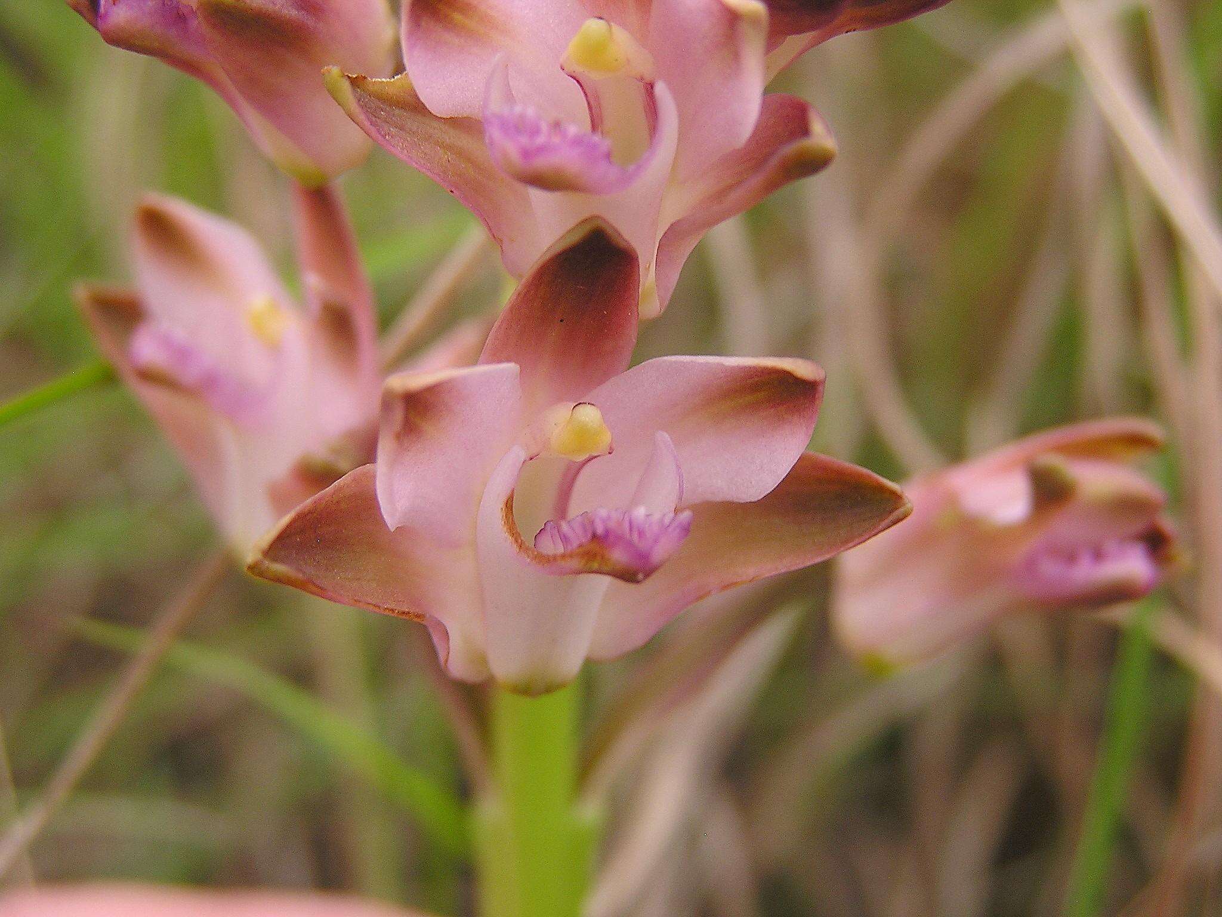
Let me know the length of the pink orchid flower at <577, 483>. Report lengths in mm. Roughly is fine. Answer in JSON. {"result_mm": 23}
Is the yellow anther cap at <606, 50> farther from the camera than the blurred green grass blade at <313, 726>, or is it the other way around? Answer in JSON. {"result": "blurred green grass blade"}
